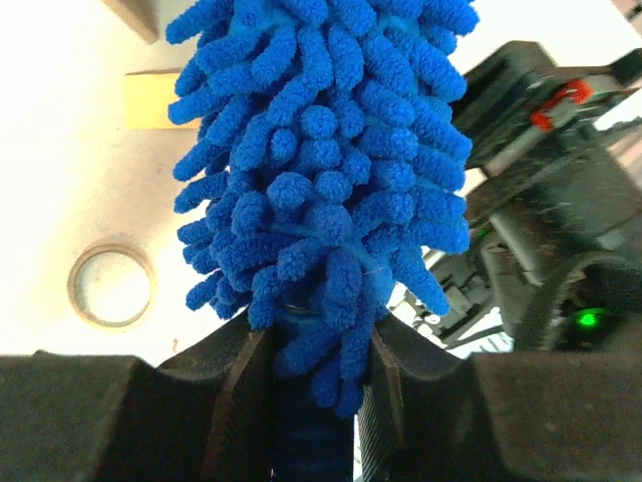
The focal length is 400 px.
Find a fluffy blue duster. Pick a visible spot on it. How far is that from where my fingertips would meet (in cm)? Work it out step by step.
Where the fingertips would meet: at (316, 288), depth ~ 14.9 cm
Fluffy blue duster: at (331, 153), depth ~ 9.9 cm
Ahead = object depth - fingertip depth = 9.9 - 14.9 = -5.0 cm
Right of the fingertips ~ 0.4 cm
Down from the fingertips ~ -4.0 cm
Distance = sqrt(ahead**2 + right**2 + down**2) = sqrt((-5.0)**2 + 0.4**2 + (-4.0)**2) = 6.4 cm
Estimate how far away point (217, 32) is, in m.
0.11
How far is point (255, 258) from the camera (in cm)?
10.5
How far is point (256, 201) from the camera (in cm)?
10.1
